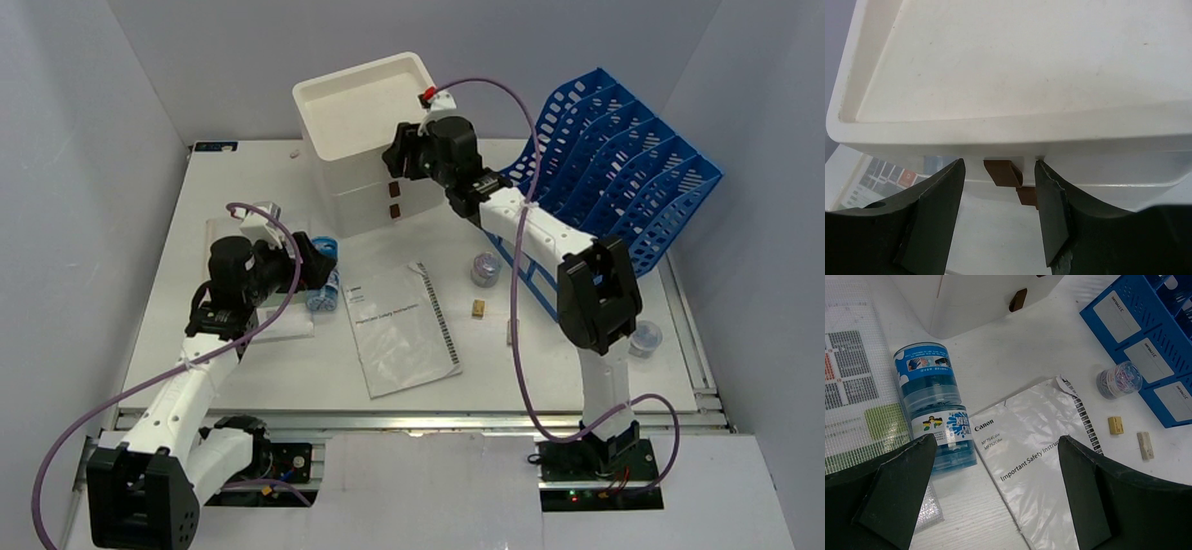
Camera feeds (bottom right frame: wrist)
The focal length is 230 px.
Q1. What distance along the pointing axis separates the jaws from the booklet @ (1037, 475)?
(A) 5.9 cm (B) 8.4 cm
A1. A

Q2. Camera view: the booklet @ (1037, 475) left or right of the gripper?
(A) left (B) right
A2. B

